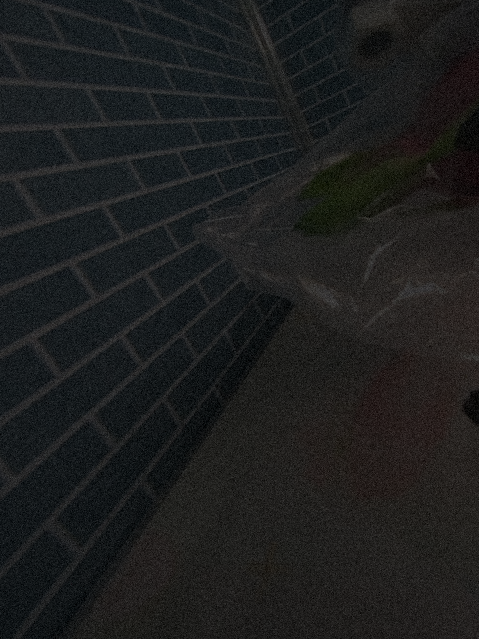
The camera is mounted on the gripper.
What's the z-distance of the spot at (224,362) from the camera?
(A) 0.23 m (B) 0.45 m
B
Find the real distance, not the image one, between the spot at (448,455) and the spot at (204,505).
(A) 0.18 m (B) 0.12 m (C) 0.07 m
A
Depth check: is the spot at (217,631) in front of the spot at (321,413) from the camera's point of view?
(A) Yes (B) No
A
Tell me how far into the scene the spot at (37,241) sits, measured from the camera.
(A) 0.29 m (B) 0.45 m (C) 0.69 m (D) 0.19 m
A
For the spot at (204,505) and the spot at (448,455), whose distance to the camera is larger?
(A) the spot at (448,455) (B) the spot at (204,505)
B
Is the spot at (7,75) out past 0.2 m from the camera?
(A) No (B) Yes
B
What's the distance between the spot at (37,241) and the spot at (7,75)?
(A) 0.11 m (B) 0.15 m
B
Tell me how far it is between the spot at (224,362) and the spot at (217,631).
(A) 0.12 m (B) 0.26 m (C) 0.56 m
B
